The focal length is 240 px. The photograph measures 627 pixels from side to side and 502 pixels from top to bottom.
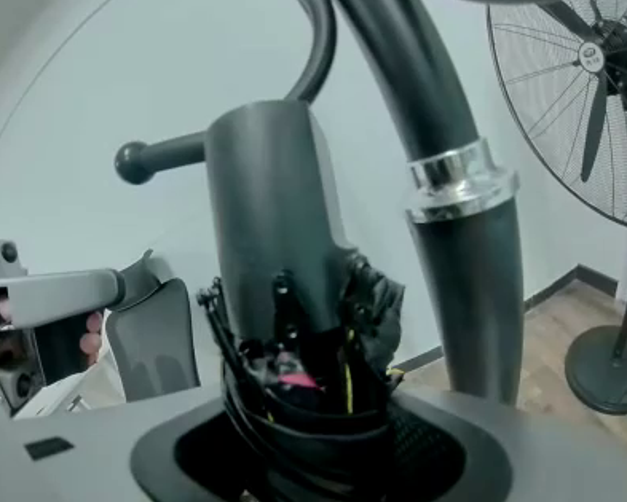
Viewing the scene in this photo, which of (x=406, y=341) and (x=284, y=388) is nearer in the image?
(x=284, y=388)

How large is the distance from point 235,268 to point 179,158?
6.6 centimetres

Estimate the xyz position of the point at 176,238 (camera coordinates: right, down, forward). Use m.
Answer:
(-0.546, -0.054, 0.887)

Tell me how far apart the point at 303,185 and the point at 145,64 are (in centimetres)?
112.5

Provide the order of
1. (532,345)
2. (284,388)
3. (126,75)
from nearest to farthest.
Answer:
(284,388) → (126,75) → (532,345)

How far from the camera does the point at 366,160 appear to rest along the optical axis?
79.7 centimetres

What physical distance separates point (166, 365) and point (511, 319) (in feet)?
3.293

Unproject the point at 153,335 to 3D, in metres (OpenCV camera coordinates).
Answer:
(-0.610, 0.317, 0.792)

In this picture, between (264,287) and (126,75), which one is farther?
(126,75)

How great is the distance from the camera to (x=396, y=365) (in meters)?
1.043

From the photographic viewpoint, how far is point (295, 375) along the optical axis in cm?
8.0

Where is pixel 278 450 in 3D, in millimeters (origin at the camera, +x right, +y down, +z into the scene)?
(-13, 73, 72)

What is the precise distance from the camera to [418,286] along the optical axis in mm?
927

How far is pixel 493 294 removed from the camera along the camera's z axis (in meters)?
0.091

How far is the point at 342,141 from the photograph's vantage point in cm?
78.0

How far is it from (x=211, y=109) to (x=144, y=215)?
49.7 cm

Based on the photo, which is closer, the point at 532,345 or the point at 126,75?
the point at 126,75

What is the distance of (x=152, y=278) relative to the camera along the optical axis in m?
0.808

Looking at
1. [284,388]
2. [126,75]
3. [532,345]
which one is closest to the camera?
[284,388]

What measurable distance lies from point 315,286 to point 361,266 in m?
0.021

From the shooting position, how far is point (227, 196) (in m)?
0.087

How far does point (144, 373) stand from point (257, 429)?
3.493 feet

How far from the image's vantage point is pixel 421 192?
0.317 feet
